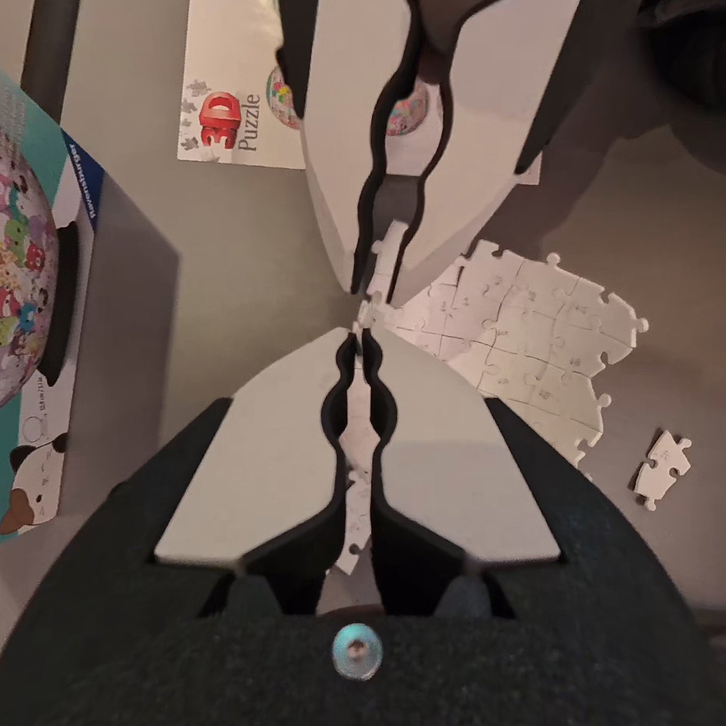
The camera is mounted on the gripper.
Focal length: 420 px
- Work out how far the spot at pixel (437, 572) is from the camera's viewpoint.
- 7 centimeters
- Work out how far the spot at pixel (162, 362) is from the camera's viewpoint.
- 23 centimeters
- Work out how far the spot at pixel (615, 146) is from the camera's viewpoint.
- 25 centimeters
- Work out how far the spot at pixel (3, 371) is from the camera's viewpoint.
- 18 centimeters
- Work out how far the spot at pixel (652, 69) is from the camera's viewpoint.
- 26 centimeters
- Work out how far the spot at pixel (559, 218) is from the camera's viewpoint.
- 25 centimeters
